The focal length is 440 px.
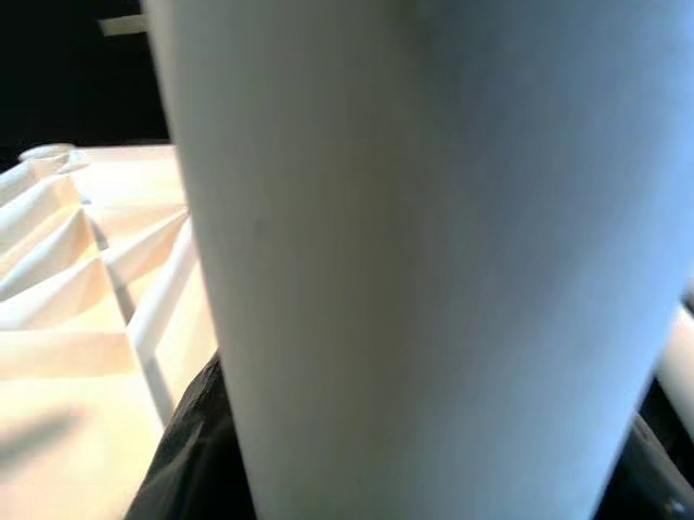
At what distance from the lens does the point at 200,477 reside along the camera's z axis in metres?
0.057

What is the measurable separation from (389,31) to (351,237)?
0.021 m

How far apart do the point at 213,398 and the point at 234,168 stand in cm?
3.4

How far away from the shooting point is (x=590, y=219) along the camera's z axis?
48 mm

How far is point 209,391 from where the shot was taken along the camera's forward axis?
0.211 feet

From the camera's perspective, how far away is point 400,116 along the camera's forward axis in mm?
45

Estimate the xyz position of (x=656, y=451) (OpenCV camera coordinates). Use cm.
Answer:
(4.1, 2.6, 5.8)

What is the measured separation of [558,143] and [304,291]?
32mm

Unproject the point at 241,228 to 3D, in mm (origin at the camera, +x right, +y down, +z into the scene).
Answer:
(-13, -3, 53)

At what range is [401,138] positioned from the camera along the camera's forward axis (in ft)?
0.149

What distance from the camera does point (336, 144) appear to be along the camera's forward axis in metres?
0.047

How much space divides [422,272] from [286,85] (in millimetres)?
25

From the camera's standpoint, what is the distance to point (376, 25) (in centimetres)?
4.3

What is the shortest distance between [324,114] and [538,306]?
0.033 metres

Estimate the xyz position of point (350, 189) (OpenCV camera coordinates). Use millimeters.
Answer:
(0, -7, 48)

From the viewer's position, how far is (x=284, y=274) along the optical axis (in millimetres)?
53

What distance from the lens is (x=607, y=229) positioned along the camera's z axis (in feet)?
0.159
